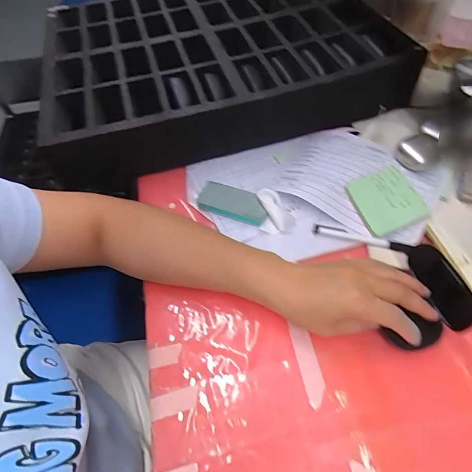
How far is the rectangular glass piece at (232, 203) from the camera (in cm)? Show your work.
Edges: (198, 194), (267, 216)
Real size: about 9.4 cm
Size in pixels = sqrt((267 - 198)^2 + (216 - 194)^2) = 72 px
Focal length: about 320 px
Depth = focal length * real size / size in pixels = 320 * 9.4 / 72 = 41.8 cm
